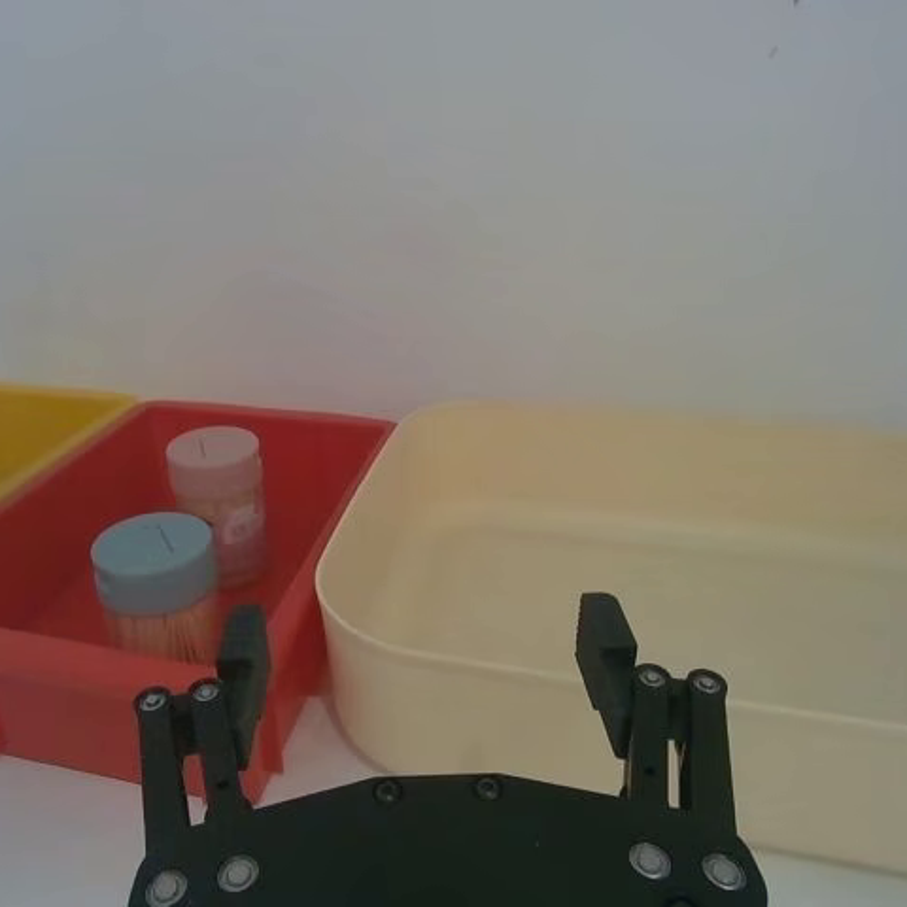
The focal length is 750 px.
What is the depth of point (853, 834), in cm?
25.9
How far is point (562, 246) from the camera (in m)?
0.451
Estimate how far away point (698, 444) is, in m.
0.449
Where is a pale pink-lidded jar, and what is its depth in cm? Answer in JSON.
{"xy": [212, 462], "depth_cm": 38.2}
